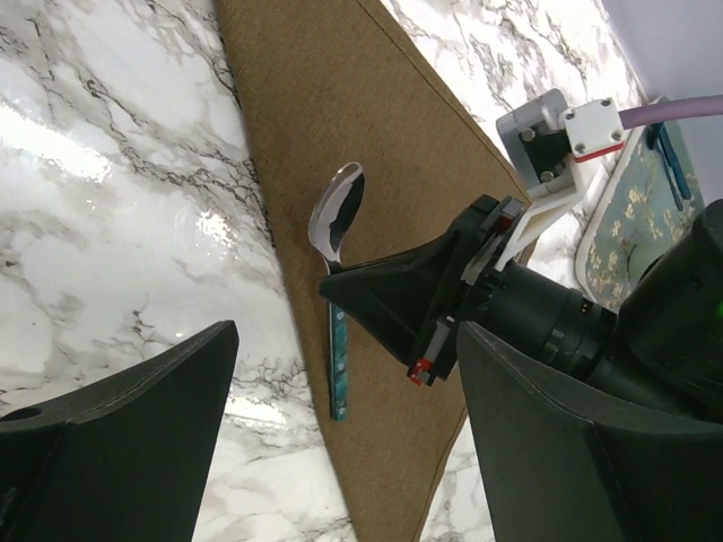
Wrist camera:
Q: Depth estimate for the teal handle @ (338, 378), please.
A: Looking through the camera, the teal handle @ (338, 378) is about 34.5 centimetres away.
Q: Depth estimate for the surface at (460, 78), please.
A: Looking through the camera, the surface at (460, 78) is about 38.9 centimetres away.
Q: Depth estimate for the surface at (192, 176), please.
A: Looking through the camera, the surface at (192, 176) is about 27.0 centimetres away.
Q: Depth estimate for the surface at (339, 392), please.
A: Looking through the camera, the surface at (339, 392) is about 35.0 centimetres away.
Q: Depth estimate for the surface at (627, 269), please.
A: Looking through the camera, the surface at (627, 269) is about 63.4 centimetres away.
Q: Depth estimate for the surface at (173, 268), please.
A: Looking through the camera, the surface at (173, 268) is about 27.2 centimetres away.
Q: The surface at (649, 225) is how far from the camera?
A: The z-distance from the camera to the surface at (649, 225) is 65.5 centimetres.
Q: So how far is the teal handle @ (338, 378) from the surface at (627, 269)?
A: A string stretched from the teal handle @ (338, 378) to the surface at (627, 269) would measure 50.2 centimetres.
